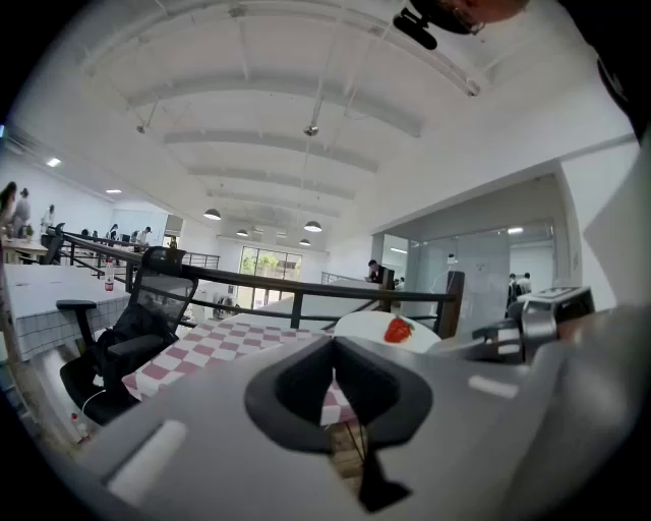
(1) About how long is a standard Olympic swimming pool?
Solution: 50 metres
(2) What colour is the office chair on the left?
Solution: Black
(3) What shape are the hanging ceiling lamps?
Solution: The hanging lamps are dome-shaped.
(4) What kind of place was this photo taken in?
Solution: It was taken inside a large open room with a high white ceiling, tables and railings.
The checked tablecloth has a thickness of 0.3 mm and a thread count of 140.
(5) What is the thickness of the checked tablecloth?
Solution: The checked tablecloth is 0.3 mm thick.
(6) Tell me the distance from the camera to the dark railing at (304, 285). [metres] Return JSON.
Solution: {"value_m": 1.0}
